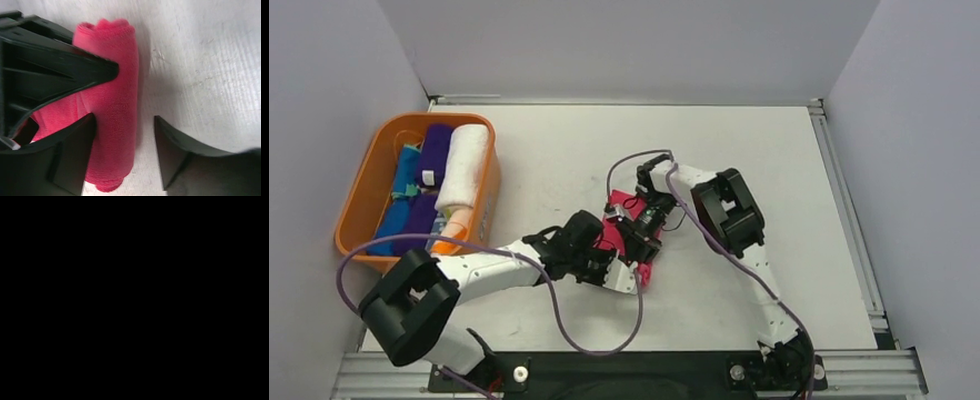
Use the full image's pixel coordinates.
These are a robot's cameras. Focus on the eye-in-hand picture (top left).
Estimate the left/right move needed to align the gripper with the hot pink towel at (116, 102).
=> 0.6cm to the left
